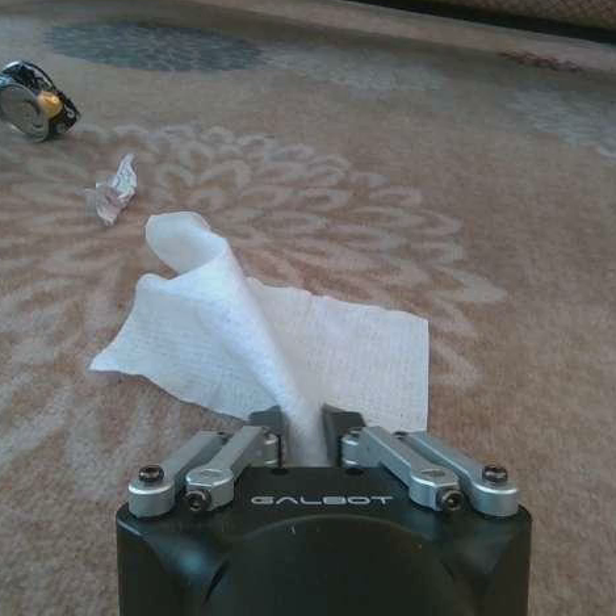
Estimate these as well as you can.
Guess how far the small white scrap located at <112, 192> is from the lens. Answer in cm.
37.6 centimeters
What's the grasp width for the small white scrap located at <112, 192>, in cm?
2.7 centimeters
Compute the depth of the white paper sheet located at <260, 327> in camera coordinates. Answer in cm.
23.7 centimeters
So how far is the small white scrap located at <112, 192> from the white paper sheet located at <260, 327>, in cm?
20.2 centimeters
